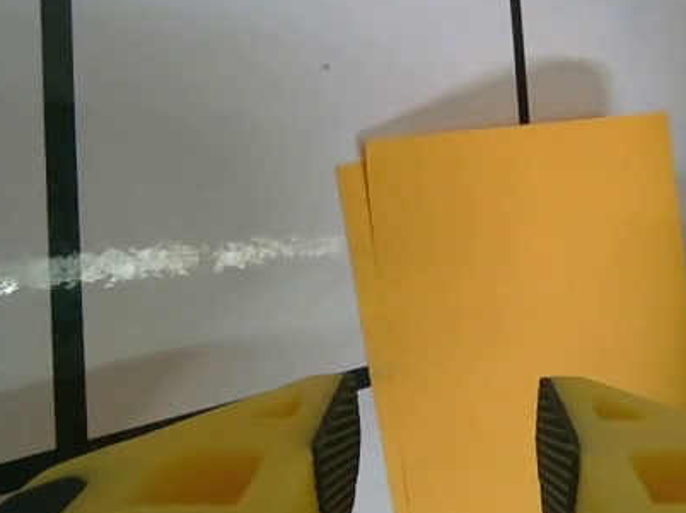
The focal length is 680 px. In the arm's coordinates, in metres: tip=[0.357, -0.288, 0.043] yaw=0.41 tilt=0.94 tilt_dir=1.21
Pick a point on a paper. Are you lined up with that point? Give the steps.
Paper: pixel (528, 242)
Where the gripper would land if lowered straight down: (316, 378)
Error right in the image ≈ 0.055 m
Error up in the image ≈ 0.025 m
Image right, in the arm's axes = (cos(yaw), sin(yaw)) = (cos(0.41), sin(0.41)) = (0.917, 0.399)
Image up, in the arm's axes = (-sin(yaw), cos(yaw)) = (-0.399, 0.917)
Move = error right · image right + error up · image up = 0.055 · (0.917, 0.399) + 0.025 · (-0.399, 0.917) = (0.040, 0.045) m
Target = tip + move = (0.357, -0.288) + (0.040, 0.045) = (0.397, -0.243) m
Length of the move = √(0.040² + 0.045²) = 0.060 m
Lined up (within 0.02 m)? 0.060 ≥ 0.02, so no
